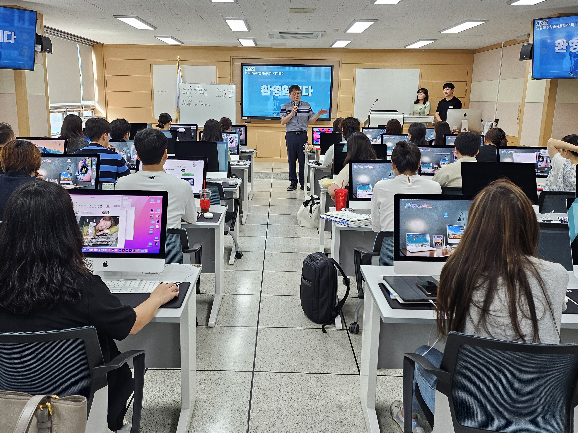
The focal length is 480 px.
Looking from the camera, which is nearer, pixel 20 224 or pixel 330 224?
pixel 20 224

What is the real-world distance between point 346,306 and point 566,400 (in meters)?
2.32

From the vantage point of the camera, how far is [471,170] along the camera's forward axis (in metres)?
3.74

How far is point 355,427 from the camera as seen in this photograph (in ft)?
7.71

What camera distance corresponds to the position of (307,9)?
7007mm

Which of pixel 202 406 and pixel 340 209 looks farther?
pixel 340 209

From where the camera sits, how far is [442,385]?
5.12ft

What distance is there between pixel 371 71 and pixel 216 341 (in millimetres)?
10022

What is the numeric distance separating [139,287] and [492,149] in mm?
4535

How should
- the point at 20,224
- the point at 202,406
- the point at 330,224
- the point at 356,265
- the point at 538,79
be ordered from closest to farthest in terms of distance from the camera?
1. the point at 20,224
2. the point at 202,406
3. the point at 356,265
4. the point at 330,224
5. the point at 538,79

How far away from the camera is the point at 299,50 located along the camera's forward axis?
11.8m

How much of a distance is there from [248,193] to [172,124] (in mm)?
2783

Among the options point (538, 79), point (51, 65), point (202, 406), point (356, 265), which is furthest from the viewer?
point (51, 65)

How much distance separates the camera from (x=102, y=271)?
2322 millimetres

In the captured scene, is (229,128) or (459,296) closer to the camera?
(459,296)

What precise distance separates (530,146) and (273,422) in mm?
4623

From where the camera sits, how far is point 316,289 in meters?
3.37

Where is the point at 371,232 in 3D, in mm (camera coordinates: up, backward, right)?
(-122, -3793, 635)

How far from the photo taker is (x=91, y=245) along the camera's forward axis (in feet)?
7.22

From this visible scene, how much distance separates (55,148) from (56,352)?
4130mm

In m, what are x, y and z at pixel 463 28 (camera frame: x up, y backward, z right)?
(3.24, -8.50, 3.00)

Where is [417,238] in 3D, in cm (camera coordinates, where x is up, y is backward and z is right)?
(-11, -239, 62)

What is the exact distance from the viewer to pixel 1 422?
3.77 feet
